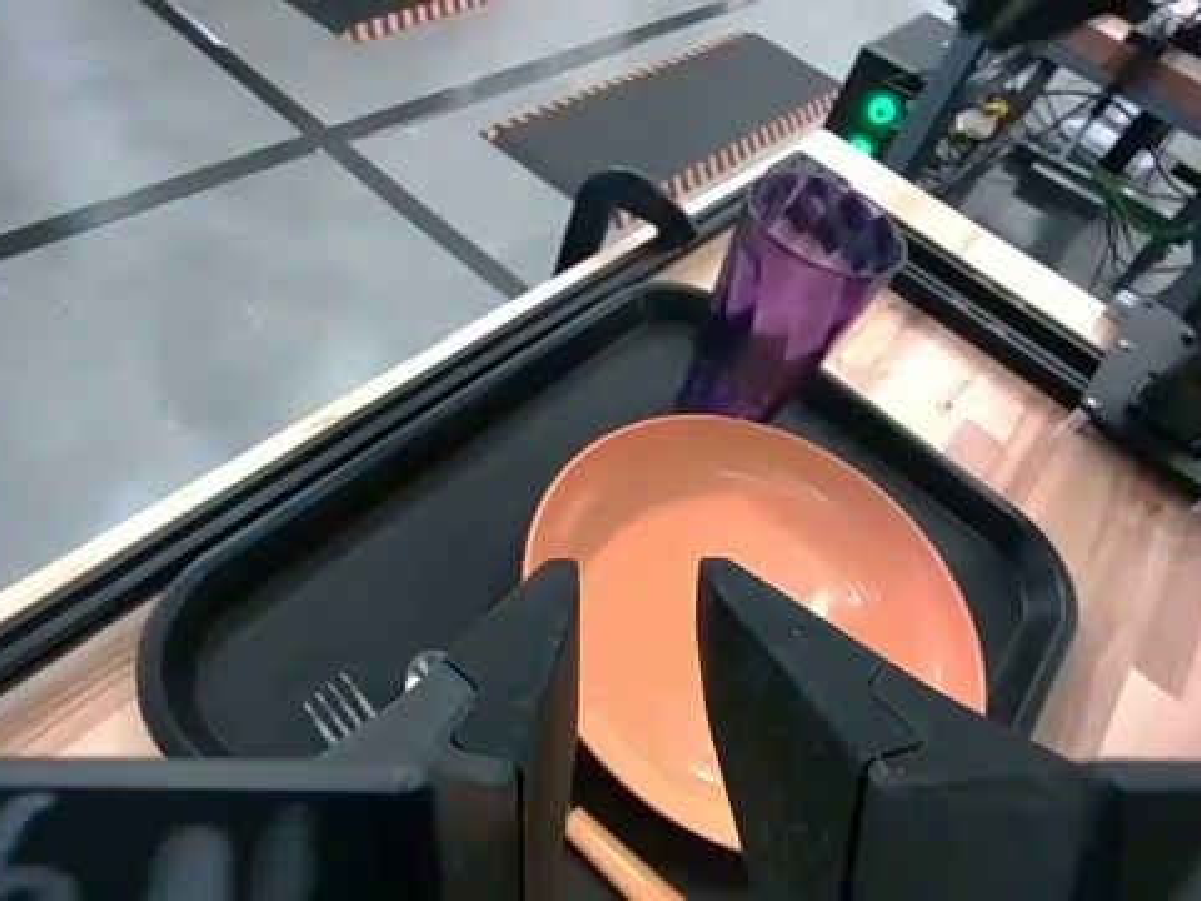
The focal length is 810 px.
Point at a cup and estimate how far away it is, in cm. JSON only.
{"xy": [791, 289], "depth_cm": 42.7}
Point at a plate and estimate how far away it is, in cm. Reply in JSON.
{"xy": [809, 534], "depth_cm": 49.0}
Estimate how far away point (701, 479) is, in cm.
49.5
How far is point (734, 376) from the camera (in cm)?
48.4
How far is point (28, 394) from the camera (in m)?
1.457
